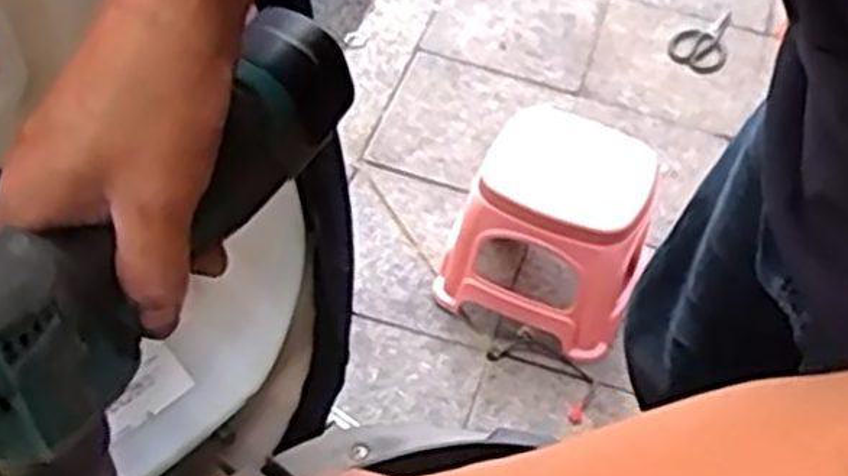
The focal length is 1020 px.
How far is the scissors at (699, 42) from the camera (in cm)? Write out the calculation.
Opposite edges: (666, 51), (726, 51)
Actual size parallel to the image plane: about 10.9 cm
Apparent size = 726 - 666 = 60 px
Depth = focal length * actual size / apparent size = 1020 * 10.9 / 60 = 185.3 cm
